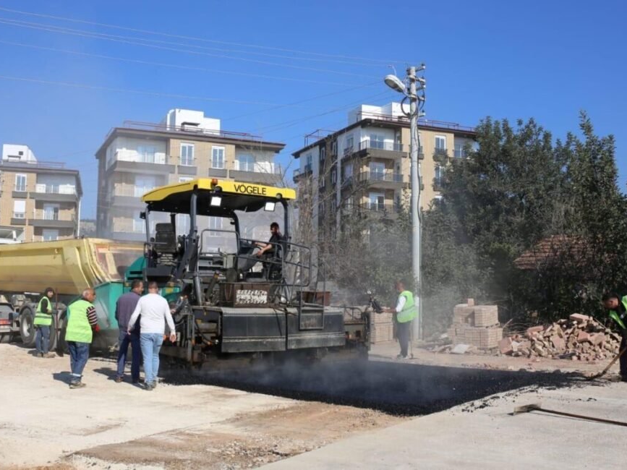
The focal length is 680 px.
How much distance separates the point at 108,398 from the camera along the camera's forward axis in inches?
339

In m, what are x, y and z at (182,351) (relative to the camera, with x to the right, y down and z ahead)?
(-1.74, 1.54, 9.08)

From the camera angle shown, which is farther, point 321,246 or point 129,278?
point 321,246

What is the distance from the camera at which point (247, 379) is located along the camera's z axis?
34.8 feet

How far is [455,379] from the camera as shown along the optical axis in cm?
1095

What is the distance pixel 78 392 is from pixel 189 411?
225 centimetres

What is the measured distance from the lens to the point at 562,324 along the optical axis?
14.6 metres

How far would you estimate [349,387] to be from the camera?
10.0 m

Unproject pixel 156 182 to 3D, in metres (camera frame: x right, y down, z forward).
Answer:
(-5.55, -1.86, 24.15)

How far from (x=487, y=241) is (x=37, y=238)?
162 feet

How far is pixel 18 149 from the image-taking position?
67.1 m

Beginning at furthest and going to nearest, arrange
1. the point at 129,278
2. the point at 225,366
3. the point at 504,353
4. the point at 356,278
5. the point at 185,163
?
the point at 185,163 → the point at 356,278 → the point at 504,353 → the point at 129,278 → the point at 225,366

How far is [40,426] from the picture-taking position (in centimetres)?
689

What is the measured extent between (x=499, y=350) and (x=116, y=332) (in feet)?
25.7

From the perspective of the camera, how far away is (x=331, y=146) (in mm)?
39196

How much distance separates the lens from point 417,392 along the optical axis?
9.42 metres

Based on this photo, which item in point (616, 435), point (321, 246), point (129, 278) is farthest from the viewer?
point (321, 246)

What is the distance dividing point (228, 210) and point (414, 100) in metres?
8.85

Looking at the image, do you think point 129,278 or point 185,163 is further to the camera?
point 185,163

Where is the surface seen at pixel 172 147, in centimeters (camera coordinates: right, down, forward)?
(-1059, -654, 5124)

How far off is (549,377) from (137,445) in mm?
6680

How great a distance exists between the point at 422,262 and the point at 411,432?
1382cm

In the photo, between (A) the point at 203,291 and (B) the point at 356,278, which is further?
(B) the point at 356,278
